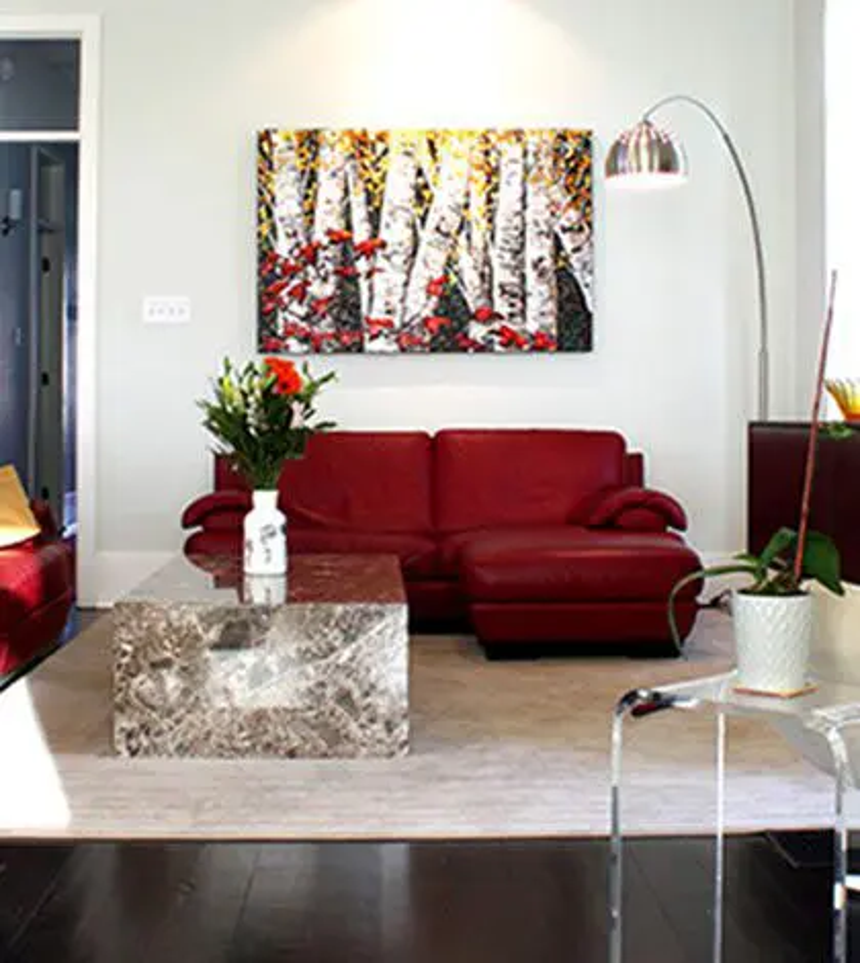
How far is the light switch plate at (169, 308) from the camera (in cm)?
594.5
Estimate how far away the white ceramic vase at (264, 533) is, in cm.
365.4
